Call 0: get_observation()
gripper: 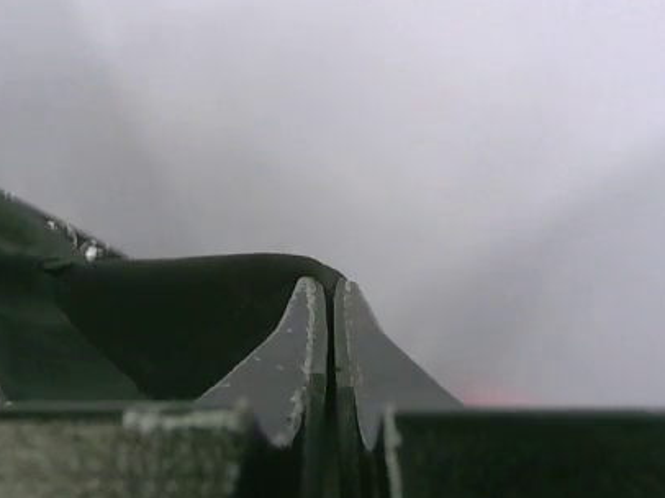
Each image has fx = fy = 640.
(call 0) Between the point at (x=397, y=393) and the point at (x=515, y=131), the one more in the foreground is the point at (x=397, y=393).
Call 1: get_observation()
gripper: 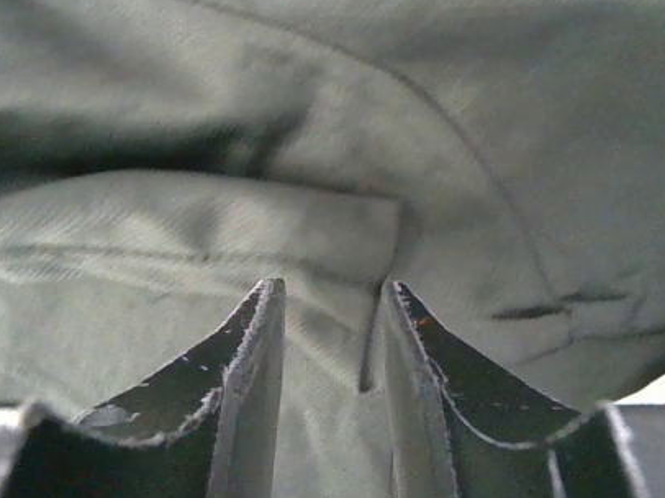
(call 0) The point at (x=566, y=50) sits 521 millimeters from the camera.
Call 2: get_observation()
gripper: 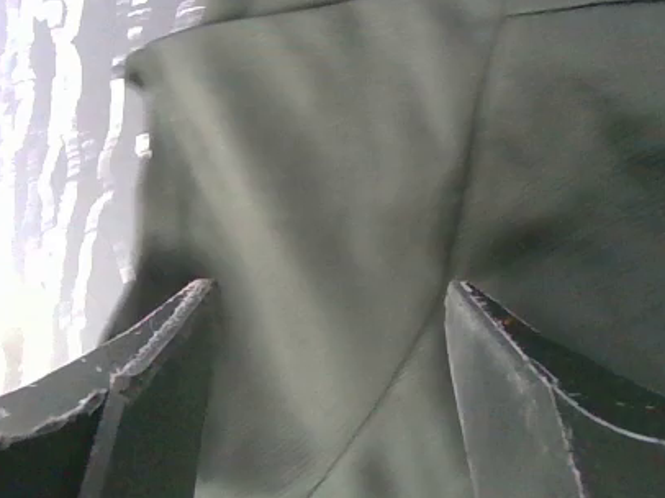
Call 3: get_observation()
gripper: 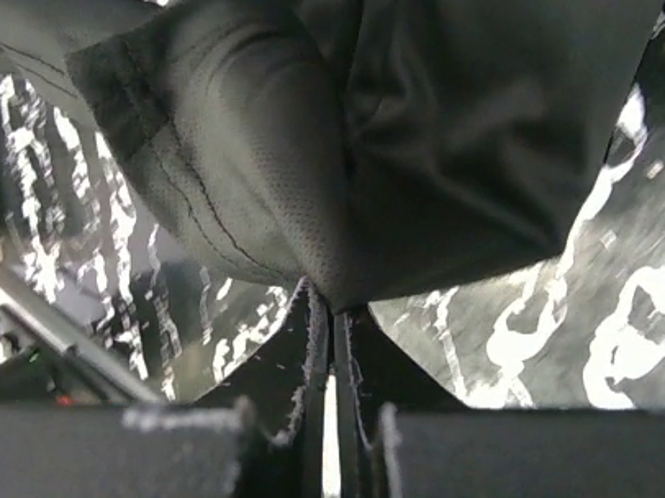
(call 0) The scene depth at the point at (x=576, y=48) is 517 millimeters.
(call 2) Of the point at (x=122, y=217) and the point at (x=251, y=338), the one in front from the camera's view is the point at (x=251, y=338).
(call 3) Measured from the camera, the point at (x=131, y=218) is 432 millimeters away.
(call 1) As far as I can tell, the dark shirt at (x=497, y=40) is 137 millimeters from the camera.
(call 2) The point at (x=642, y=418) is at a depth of 71 millimeters.
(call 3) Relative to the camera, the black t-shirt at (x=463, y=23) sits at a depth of 225 millimeters.
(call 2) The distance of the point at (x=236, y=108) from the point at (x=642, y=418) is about 161 millimeters.
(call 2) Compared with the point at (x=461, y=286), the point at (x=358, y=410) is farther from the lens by 49 millimeters.
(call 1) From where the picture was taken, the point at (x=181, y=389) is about 86 millimeters away.
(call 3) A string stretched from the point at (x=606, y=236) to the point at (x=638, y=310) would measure 28 millimeters.
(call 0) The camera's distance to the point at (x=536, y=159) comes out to 589 millimeters.
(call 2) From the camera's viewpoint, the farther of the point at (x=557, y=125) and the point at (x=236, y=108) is the point at (x=236, y=108).
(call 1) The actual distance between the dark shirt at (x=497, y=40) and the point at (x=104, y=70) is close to 88 millimeters.
